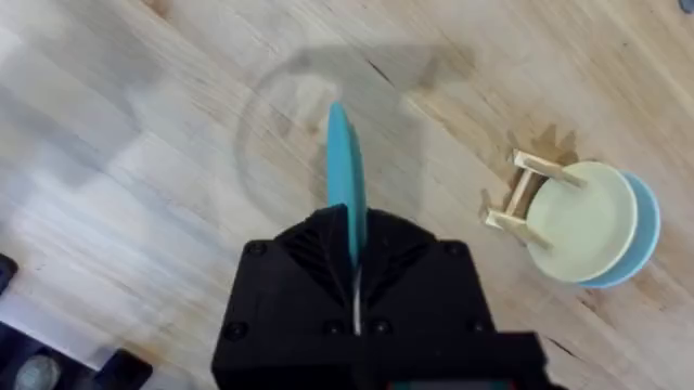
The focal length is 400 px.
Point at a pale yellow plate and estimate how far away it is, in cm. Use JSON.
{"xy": [583, 217], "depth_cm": 36.3}
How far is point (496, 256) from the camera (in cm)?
44.8
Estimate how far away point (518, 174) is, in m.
0.422
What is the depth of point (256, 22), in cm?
35.7
